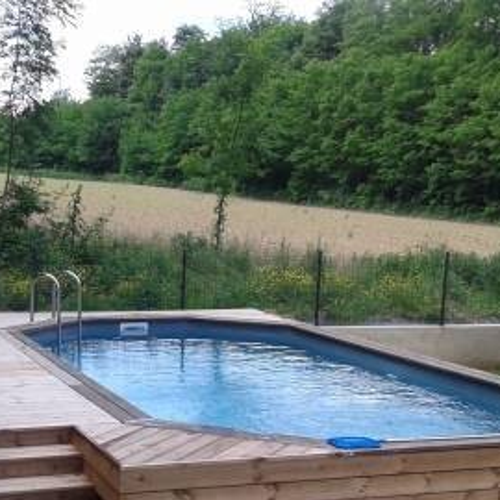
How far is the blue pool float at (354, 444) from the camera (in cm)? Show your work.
Opposite edges: (326, 442), (382, 442)
Actual size ~ 26.7 cm
Size in the image = 382 - 326 = 56 px
Focal length ~ 890 px
Distance = focal length * actual size / size in the image = 890 * 26.7 / 56 = 424.3 cm
